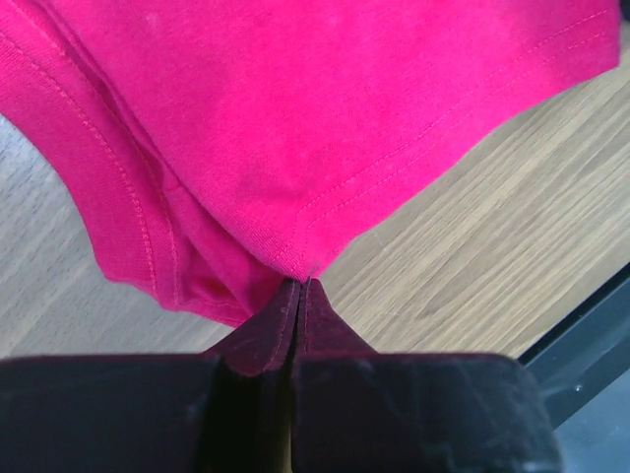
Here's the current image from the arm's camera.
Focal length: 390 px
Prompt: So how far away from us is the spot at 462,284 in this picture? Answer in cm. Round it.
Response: It's about 22cm away.

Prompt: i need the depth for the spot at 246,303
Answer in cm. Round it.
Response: Roughly 15cm from the viewpoint.

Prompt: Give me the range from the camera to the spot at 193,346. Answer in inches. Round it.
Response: 7in from the camera.

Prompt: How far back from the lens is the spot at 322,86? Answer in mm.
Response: I'd estimate 126mm.

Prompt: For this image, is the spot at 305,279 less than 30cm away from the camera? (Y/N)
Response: Y.

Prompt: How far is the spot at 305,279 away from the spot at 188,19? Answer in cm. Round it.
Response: About 9cm.

